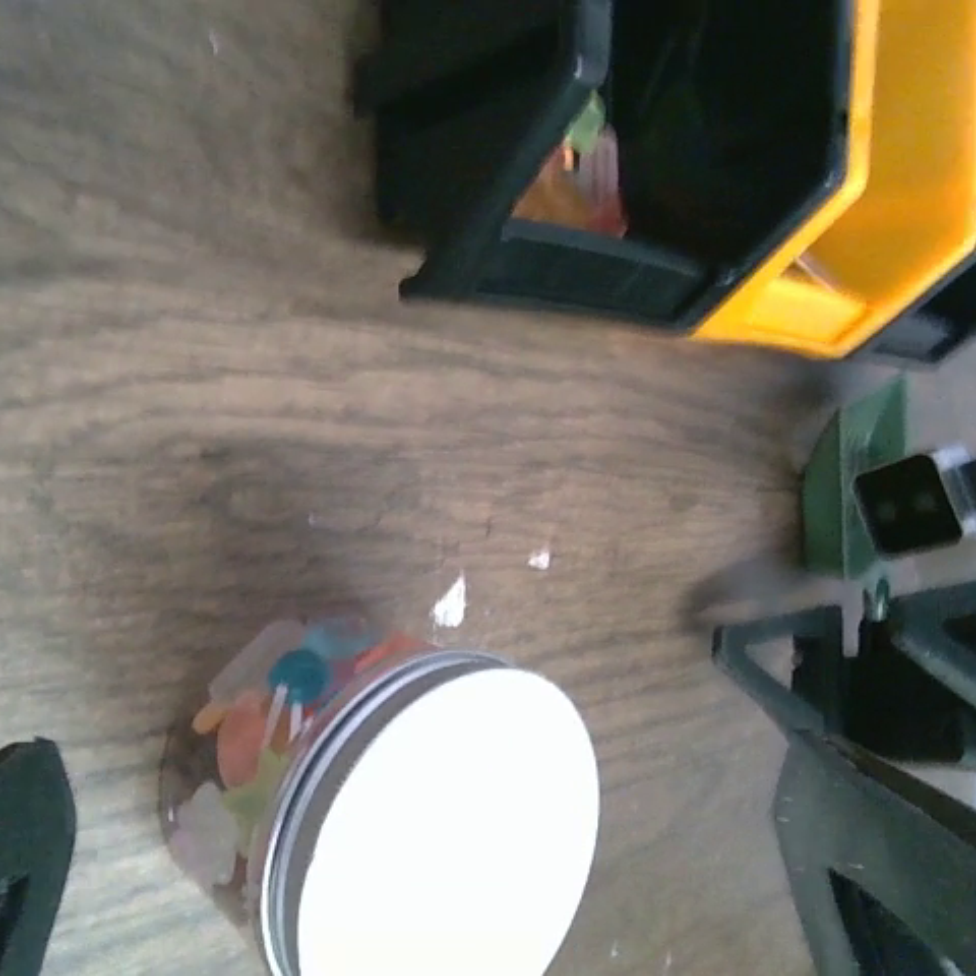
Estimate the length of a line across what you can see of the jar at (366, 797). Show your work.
True size ≈ 10.3 cm
Edges: (161, 797), (598, 797)
Size in the image = 598 − 161 = 437 px
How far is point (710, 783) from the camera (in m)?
0.366
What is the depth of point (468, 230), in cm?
17.9
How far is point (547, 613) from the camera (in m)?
0.281
